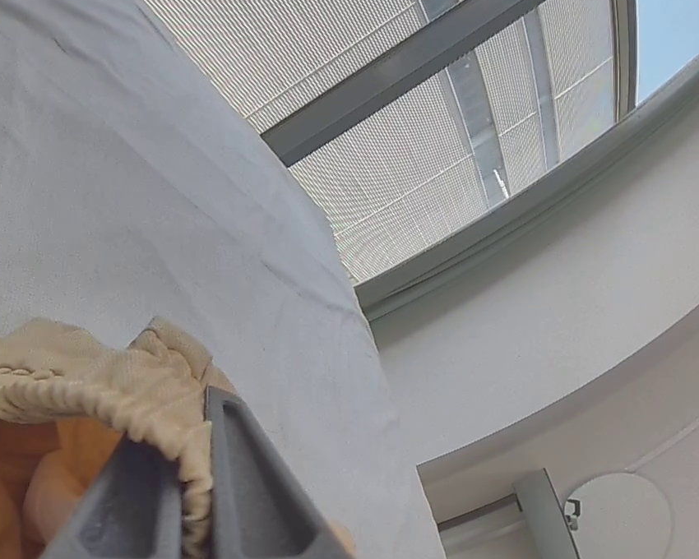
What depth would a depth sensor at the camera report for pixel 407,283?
Pixel 407,283 sits about 2.14 m away.
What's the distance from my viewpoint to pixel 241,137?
It's about 1.05 m away.
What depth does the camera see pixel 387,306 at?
Estimated at 2.20 m.
